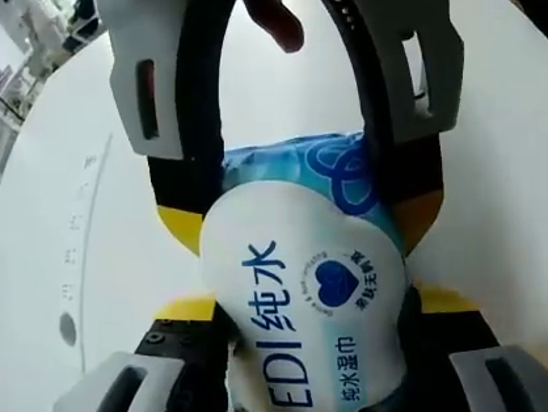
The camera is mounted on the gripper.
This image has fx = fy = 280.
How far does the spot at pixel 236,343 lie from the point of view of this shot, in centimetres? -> 9.4 cm
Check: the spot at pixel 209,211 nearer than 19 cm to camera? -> yes
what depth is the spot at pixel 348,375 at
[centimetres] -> 8.1 cm
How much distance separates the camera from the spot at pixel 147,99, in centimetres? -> 7.7 cm
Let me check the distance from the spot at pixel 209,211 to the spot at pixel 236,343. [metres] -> 0.049 m
